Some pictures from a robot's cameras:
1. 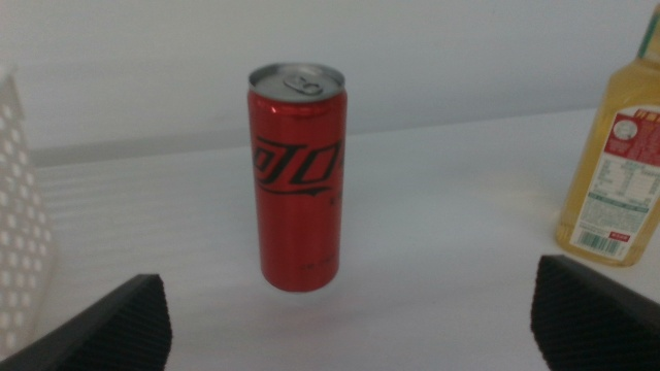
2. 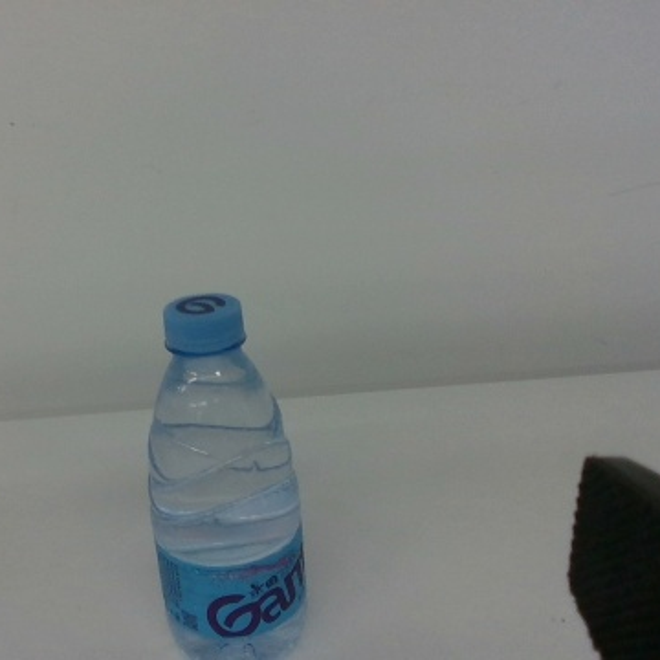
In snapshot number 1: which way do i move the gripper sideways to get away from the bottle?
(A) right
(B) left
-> B
